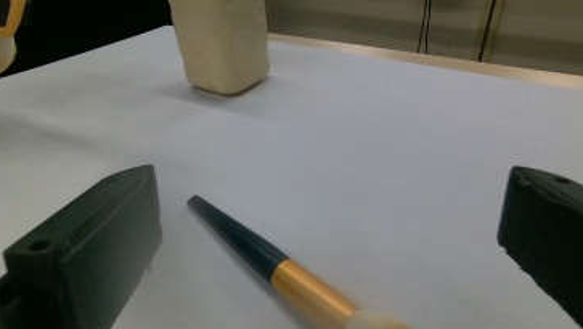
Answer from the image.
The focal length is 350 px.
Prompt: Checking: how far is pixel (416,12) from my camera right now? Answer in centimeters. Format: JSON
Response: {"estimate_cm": 135.4}

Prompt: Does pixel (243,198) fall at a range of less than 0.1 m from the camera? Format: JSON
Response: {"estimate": false}

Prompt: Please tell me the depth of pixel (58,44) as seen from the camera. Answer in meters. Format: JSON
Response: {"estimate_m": 0.819}

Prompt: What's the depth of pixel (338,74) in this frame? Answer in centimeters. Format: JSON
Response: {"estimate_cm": 41.8}

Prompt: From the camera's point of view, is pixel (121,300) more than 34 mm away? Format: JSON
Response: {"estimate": true}

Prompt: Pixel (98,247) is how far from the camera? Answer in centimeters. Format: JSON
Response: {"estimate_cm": 6.4}

